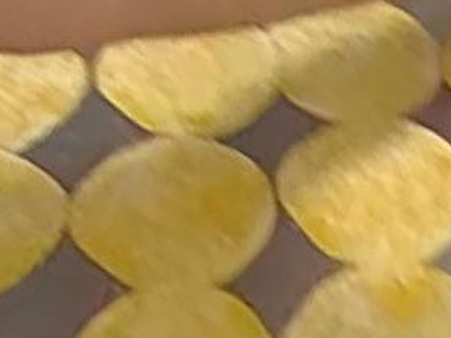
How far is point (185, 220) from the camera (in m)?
0.56
